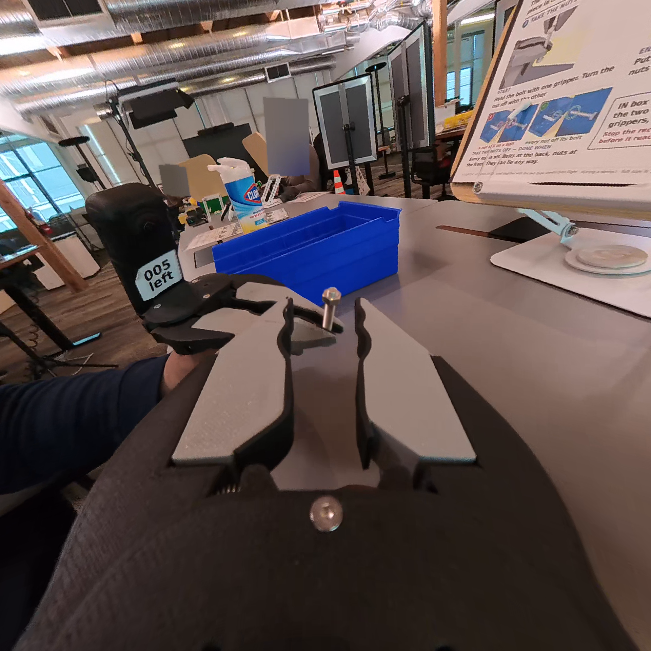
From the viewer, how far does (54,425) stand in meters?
0.301

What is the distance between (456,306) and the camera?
351 millimetres

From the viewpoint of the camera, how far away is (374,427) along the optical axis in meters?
0.070

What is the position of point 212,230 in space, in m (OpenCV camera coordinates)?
(-0.542, -0.457, 1.314)

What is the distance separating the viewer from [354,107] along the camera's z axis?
1.177 metres

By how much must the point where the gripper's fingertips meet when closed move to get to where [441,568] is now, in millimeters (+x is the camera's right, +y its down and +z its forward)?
(19, 53, -110)

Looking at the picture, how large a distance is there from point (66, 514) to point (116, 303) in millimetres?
3716

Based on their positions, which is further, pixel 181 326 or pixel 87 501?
pixel 181 326

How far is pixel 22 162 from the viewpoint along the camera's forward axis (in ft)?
16.301

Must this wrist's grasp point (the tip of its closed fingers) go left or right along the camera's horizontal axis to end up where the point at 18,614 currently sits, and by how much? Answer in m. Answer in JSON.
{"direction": "left", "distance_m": 0.250}

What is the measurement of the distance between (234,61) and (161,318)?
6915 mm

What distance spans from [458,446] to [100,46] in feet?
21.807

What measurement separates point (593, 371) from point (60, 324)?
445.9cm

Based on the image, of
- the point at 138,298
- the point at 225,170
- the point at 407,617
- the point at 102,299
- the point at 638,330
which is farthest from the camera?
the point at 102,299

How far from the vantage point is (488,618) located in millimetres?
39

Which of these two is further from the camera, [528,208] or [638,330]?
[528,208]

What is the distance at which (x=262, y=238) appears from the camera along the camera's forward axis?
1.785ft

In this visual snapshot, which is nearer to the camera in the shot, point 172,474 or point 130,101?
point 172,474

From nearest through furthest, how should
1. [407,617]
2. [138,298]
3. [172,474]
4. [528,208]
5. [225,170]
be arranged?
1. [407,617]
2. [172,474]
3. [138,298]
4. [528,208]
5. [225,170]

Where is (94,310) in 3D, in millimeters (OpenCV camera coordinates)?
(-2798, -183, 3312)

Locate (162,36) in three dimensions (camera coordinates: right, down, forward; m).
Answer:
(-2.530, -4.484, 4.242)

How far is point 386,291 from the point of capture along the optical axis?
1.403 ft

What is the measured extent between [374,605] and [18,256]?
279.4 cm

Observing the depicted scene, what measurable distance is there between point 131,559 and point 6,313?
655.5 centimetres

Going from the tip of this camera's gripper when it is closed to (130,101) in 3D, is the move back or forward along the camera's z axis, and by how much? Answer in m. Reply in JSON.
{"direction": "forward", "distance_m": 1.062}

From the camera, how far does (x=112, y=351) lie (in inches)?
89.14

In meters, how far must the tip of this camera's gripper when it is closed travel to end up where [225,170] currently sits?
0.728
